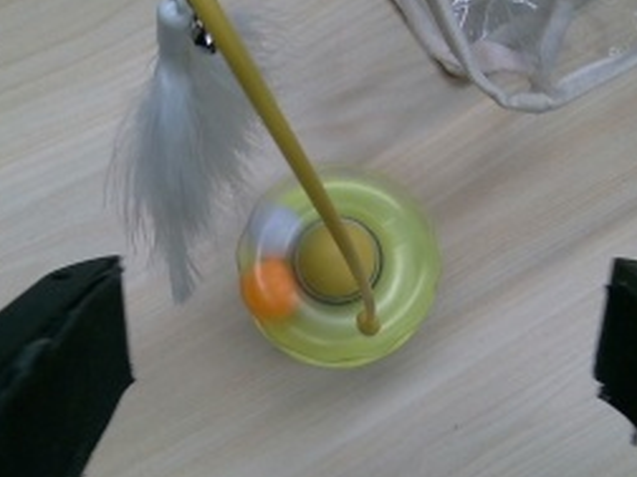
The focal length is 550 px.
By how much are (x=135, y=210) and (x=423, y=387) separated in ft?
0.571

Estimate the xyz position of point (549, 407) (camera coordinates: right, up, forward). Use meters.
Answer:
(0.118, -0.087, 0.277)

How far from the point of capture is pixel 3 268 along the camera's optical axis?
279 millimetres

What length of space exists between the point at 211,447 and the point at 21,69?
0.227 m

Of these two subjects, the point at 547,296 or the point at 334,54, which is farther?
the point at 334,54

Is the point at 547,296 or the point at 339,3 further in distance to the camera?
the point at 339,3

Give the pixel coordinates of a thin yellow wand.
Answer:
(264,92)

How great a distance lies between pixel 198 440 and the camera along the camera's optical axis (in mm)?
266

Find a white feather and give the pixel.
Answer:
[175,160]

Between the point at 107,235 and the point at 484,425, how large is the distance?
0.216 m

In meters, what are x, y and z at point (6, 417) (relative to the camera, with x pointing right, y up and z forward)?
(-0.036, -0.021, 0.062)

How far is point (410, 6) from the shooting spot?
31.4cm

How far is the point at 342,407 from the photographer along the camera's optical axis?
0.272 meters

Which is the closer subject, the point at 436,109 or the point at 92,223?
the point at 92,223

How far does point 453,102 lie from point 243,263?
0.156 metres

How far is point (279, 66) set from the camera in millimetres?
307

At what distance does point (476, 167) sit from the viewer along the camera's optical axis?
301 mm

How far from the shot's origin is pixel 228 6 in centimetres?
31.3

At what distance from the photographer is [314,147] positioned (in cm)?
29.9
